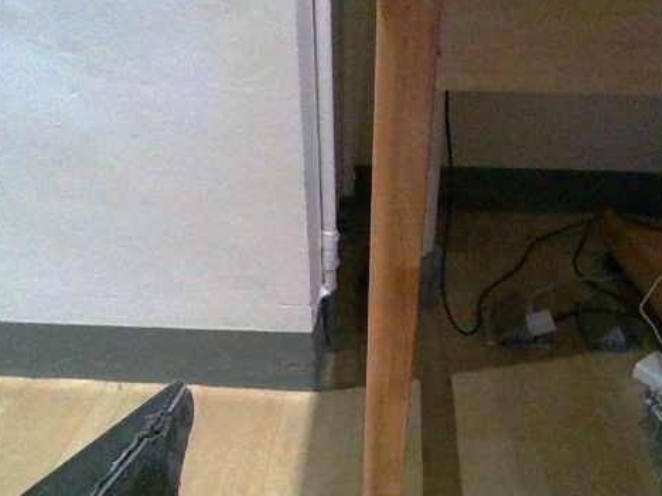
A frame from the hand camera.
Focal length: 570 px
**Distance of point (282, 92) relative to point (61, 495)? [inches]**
25

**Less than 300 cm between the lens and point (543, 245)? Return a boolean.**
True

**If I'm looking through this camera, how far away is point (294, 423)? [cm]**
83

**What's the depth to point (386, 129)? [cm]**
36

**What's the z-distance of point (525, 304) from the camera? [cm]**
107

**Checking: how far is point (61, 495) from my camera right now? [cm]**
7

